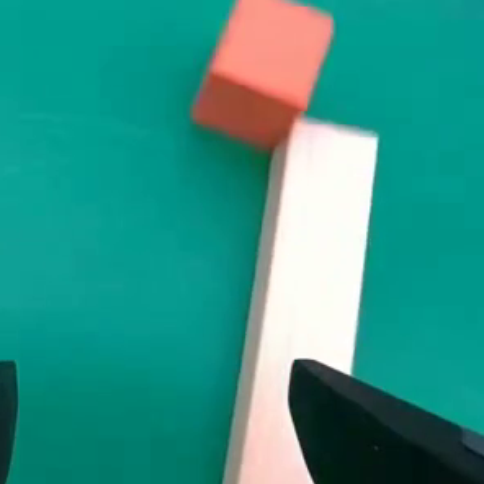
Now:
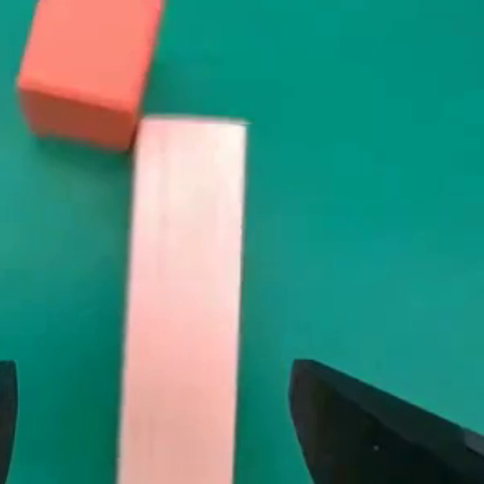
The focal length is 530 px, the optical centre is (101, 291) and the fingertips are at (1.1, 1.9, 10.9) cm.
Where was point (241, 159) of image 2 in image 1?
[373, 165]
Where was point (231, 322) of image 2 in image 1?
[351, 312]
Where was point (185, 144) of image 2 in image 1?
[328, 146]
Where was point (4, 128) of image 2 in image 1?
[169, 119]
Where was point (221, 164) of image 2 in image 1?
[357, 167]
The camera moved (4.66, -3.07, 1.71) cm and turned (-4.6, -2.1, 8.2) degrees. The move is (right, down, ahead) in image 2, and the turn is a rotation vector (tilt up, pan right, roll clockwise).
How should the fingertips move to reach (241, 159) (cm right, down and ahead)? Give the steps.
Same point in image 1: (373, 165)
Lens distortion: small
Corrected for the turn = (373, 165) rotated by (4.6, 2.1, -8.2) degrees = (380, 75)
Shift in x = 380 - 241 = 139 px
Pixels from centre = 380 - 101 = 279 px
Depth = (focal length * move right - pixels from centre * move ahead) / shift = (530 * 4.66 - 279 * 1.71) / 139 = (2469.8 - 477.09) / 139 = 1992.71 / 139 = 14.3 cm
Right of the camera = (x - centre x) * depth / focal length = (241 - 101) * 14.3 / 530 = 3.8 cm
Down from the camera = (y - centre y) * depth / focal length = (159 - 291) * 14.3 / 530 = -3.6 cm
Offset = (right, down, depth) - fingertips = (3.8, -3.6, 14.3) - (1.1, 1.9, 10.9) = (2.7, -5.5, 3.4) cm
Is that point where the fingertips would close? no
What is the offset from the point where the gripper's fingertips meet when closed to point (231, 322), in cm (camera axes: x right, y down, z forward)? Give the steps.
Same point in image 1: (351, 312)
Lens distortion: small
Corrected for the turn = (351, 312) rotated by (4.6, 2.1, -8.2) degrees = (373, 232)
Shift in x = 373 - 231 = 142 px
Pixels from centre = 373 - 101 = 272 px
Depth = (focal length * move right - pixels from centre * move ahead) / shift = (530 * 4.66 - 272 * 1.71) / 142 = (2469.8 - 465.12) / 142 = 2004.68 / 142 = 14.1 cm
Right of the camera = (x - centre x) * depth / focal length = (231 - 101) * 14.1 / 530 = 3.5 cm
Down from the camera = (y - centre y) * depth / focal length = (322 - 291) * 14.1 / 530 = 0.8 cm
Offset = (right, down, depth) - fingertips = (3.5, 0.8, 14.1) - (1.1, 1.9, 10.9) = (2.4, -1.1, 3.2) cm
Is that point where the fingertips would close? no
